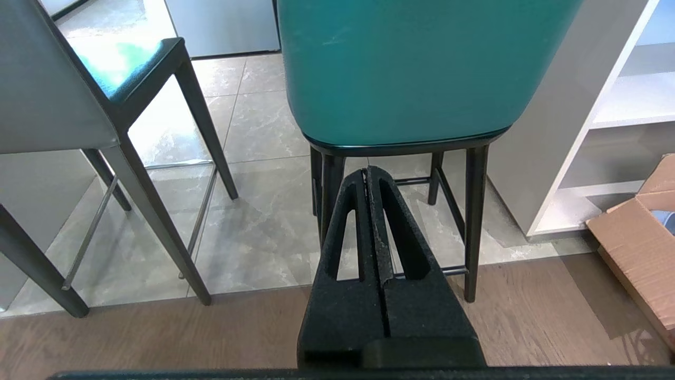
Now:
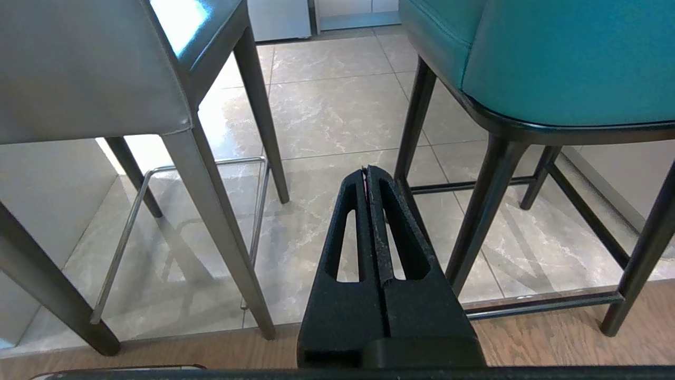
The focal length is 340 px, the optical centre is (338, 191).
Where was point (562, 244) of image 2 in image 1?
[454, 233]
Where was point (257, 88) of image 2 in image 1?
[199, 108]
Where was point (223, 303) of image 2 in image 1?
[173, 278]
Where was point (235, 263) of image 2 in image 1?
[166, 240]
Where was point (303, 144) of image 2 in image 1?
[257, 149]
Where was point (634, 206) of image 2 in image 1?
[506, 201]
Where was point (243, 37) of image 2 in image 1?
[181, 71]
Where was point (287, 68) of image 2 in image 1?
[254, 80]
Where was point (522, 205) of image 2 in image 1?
[429, 201]
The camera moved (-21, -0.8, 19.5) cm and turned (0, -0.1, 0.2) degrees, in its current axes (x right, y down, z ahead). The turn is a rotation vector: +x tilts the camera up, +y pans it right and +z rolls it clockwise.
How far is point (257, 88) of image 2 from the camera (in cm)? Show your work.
In image 1: (199, 108)
Lens distortion: small
With the camera's turn undone = (199, 108) rotated by (0, 0.1, -0.2) degrees = (199, 109)
Disparity in x = 199 - 257 = -58 px
Pixels from centre = 199 - 338 = -139 px
Depth = (focal length * move right - pixels from centre * move ahead) / disparity = (340 * (-21) - (-139) * 19.5) / (-58) = (-7140 - (-2710.5)) / (-58) = -4429.5 / (-58) = 76.4 cm
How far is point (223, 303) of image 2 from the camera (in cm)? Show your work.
In image 1: (173, 278)
Lens distortion: small
With the camera's turn undone = (173, 278) rotated by (0, 0.1, -0.2) degrees = (174, 279)
Disparity in x = 174 - 223 = -49 px
Pixels from centre = 174 - 338 = -164 px
Depth = (focal length * move right - pixels from centre * move ahead) / disparity = (340 * (-21) - (-164) * 19.5) / (-49) = (-7140 - (-3198)) / (-49) = -3942 / (-49) = 80.4 cm
